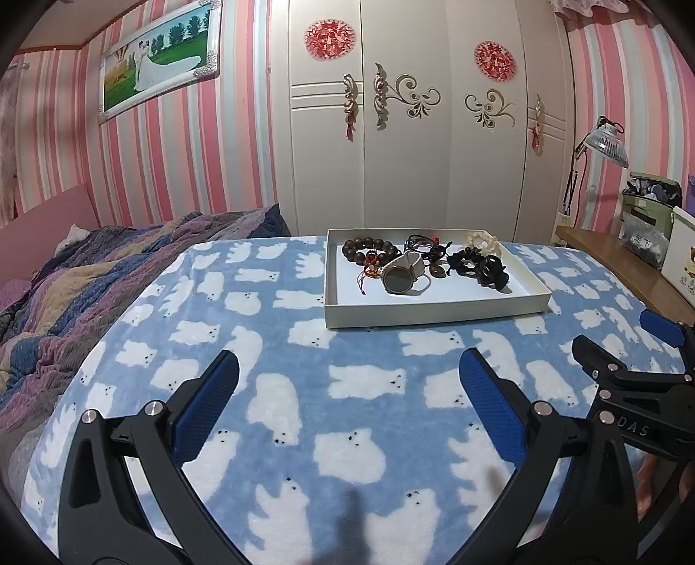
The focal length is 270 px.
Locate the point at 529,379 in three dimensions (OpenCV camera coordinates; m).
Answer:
(0.202, 0.113, 0.231)

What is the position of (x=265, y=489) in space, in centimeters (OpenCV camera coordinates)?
(-6.3, 16.3, 15.2)

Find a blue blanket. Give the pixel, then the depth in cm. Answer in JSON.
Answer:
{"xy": [369, 334], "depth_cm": 31.0}

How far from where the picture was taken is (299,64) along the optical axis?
2.850ft

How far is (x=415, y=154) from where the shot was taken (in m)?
1.068

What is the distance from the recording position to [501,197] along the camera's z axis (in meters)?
1.125

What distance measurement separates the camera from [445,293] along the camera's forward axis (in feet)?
1.235

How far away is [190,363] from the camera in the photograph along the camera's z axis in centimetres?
25.8

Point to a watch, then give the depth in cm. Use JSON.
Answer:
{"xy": [399, 278], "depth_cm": 36.5}

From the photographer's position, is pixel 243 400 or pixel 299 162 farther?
pixel 299 162

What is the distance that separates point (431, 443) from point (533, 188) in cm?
139.2

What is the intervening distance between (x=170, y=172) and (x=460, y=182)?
1.995 m

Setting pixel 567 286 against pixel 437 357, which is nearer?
pixel 437 357

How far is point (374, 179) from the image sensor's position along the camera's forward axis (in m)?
1.132

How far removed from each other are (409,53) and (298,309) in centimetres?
115.7

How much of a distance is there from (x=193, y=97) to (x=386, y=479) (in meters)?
2.176

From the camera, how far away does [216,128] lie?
1.496 m

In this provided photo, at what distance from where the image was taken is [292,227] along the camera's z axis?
1.254 metres

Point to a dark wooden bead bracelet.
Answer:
[367,243]

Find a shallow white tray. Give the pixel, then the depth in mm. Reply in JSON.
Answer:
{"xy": [434, 310], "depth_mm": 308}

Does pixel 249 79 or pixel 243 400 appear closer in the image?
pixel 243 400
